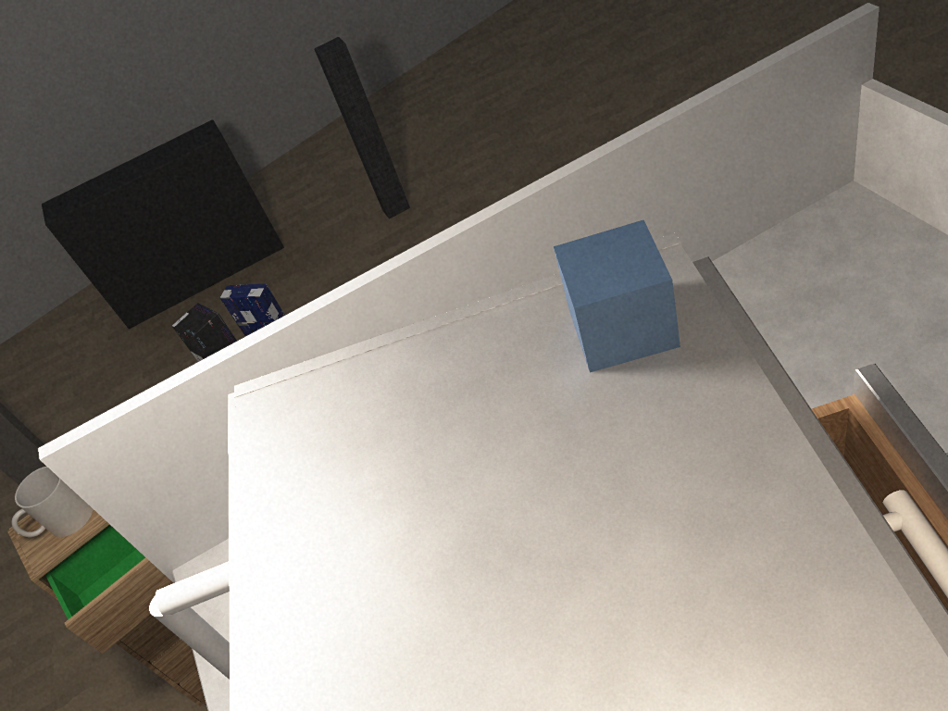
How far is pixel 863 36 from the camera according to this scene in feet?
3.814

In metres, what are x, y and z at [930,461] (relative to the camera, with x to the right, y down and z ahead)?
(0.241, 0.056, 0.447)

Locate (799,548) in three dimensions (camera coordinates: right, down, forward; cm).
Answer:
(11.2, 6.6, 29.1)

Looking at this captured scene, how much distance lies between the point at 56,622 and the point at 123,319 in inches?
45.72

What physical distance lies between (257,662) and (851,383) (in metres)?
0.964

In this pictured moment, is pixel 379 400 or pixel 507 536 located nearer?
pixel 507 536

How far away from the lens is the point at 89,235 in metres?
2.839

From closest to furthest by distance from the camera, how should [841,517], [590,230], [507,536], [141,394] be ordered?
1. [841,517]
2. [507,536]
3. [141,394]
4. [590,230]

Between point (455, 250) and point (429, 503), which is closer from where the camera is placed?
point (429, 503)

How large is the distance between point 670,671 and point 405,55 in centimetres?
387.7

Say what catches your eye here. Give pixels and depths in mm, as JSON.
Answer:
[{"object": "cube", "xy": [618, 295], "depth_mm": 337}]

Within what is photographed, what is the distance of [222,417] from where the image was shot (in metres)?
1.053

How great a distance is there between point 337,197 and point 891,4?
7.427 ft

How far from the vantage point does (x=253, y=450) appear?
38.8cm

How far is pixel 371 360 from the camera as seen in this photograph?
40.7cm

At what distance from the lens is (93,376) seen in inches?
117.49

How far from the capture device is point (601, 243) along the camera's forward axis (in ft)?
1.181

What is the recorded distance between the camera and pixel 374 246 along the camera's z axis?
3.066 metres
